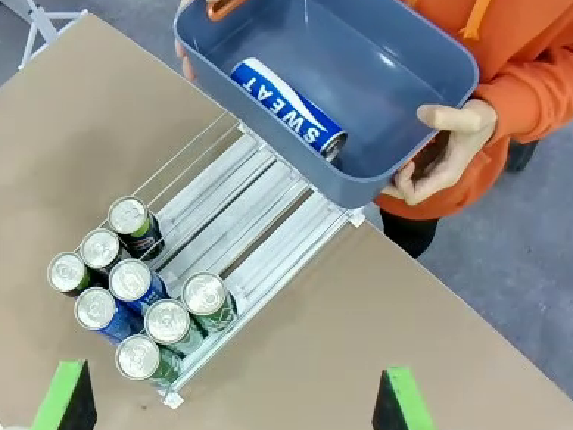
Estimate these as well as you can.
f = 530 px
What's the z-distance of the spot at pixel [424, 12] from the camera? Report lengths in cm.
55.5 cm
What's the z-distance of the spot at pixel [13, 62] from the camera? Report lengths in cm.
199.8 cm
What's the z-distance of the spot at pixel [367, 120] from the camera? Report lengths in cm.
59.3 cm
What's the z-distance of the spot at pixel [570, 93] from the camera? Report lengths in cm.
53.8 cm
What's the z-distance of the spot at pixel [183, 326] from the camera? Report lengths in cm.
57.6 cm
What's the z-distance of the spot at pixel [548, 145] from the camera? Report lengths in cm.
183.3 cm
